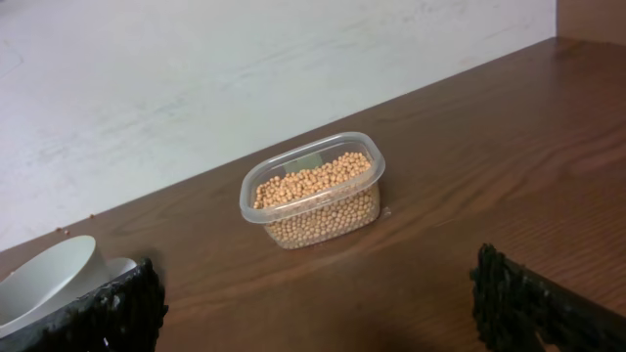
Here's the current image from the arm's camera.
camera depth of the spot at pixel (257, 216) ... 312 millimetres
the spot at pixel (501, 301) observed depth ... 75 millimetres
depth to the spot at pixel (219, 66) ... 545 millimetres
